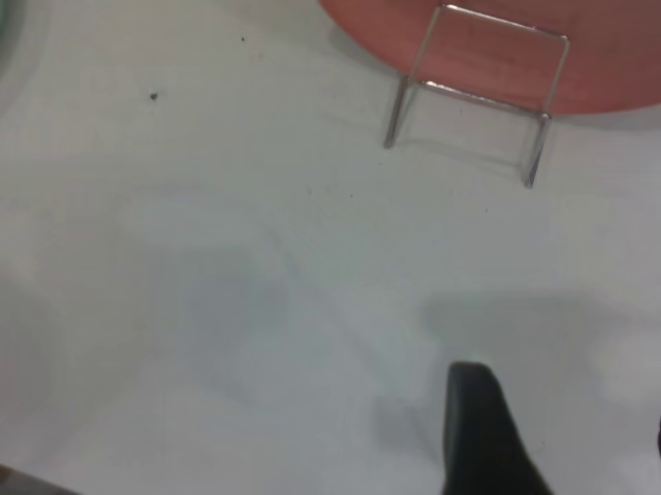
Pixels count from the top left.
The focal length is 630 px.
From the camera, how far is point (x=429, y=395)?
Maybe 0.36 metres.
Quick one: depth of point (x=492, y=173)?
Approximately 0.37 metres.
Depth to point (x=181, y=431), please.
Close to 0.37 metres.
distance from camera to point (x=463, y=275)?
It's roughly 0.36 metres from the lens.
camera to point (x=253, y=297) distance pls
Depth: 0.38 metres.
